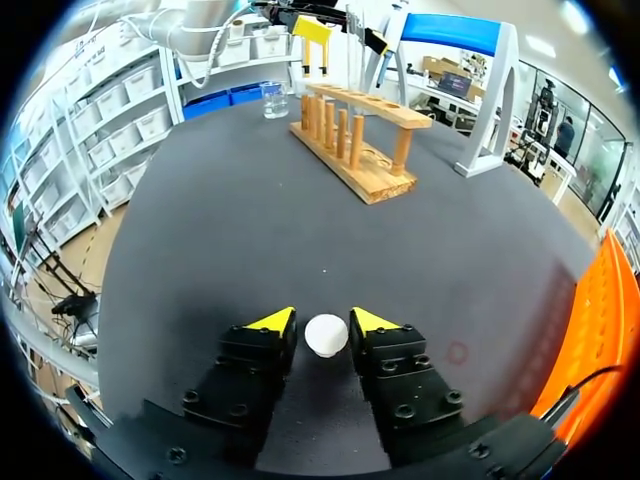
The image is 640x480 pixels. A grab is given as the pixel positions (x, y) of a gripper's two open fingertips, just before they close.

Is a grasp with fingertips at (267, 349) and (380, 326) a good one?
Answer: Yes

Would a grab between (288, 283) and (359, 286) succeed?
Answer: No

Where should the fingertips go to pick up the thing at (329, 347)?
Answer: [[289, 342], [363, 340]]

